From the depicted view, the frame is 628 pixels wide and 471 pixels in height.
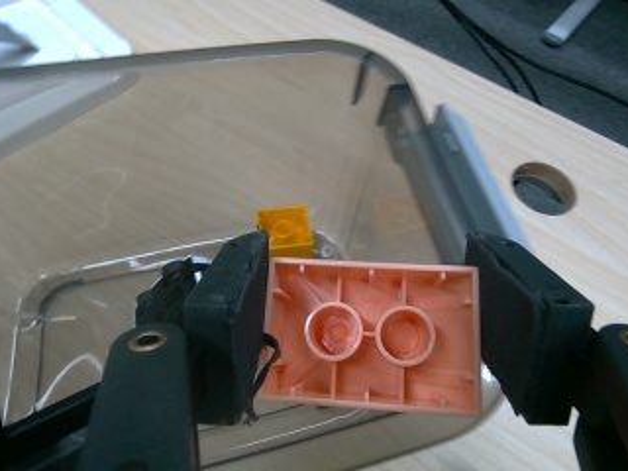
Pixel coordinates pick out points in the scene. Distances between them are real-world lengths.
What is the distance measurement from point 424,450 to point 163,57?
0.228 m

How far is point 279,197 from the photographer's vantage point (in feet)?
0.864

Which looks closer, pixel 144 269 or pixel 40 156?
pixel 40 156

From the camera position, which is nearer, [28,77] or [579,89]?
[28,77]

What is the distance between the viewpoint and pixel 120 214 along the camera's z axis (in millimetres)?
253

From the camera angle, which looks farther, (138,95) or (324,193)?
(324,193)

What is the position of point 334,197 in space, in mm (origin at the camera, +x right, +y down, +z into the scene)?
(13, -23, 256)

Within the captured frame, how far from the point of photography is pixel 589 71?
1372mm

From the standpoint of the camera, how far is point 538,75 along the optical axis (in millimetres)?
1349

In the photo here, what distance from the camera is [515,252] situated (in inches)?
3.41

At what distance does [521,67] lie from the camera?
1.363 m

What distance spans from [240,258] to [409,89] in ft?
0.407

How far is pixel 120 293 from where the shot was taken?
261 millimetres

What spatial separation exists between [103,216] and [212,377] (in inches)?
8.28

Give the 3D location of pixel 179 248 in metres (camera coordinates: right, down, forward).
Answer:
(-0.086, 0.008, 0.278)

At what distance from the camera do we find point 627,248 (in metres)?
0.291

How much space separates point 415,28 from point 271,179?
55.81 inches

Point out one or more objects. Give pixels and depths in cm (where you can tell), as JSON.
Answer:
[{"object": "small orange brick", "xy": [285, 230], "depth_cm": 26.0}, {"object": "salmon-pink building brick", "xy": [373, 336], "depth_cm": 8.9}, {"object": "clear plastic box", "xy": [161, 148]}]
